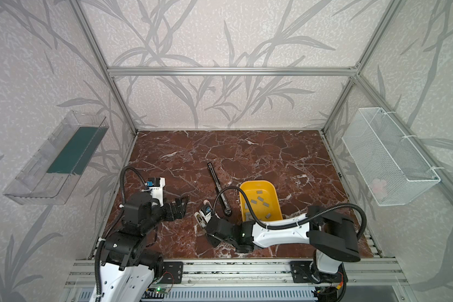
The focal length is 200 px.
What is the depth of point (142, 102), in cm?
111.8
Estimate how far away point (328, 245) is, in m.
0.428
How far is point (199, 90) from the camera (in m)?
1.071
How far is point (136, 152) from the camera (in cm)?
113.6
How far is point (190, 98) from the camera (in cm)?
111.1
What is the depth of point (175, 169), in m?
1.056
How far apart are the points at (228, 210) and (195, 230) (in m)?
0.167
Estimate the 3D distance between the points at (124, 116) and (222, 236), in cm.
88.1
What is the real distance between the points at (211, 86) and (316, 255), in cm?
86.0
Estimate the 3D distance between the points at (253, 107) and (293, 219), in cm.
77.1
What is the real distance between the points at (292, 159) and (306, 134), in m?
0.223
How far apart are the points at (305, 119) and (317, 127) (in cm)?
11.4
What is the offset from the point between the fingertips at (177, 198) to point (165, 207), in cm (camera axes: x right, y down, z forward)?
-1.4, 0.4, -10.2
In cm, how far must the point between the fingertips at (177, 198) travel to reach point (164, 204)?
10.6
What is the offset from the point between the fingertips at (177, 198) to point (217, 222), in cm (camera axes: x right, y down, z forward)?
15.0, 4.8, -10.9
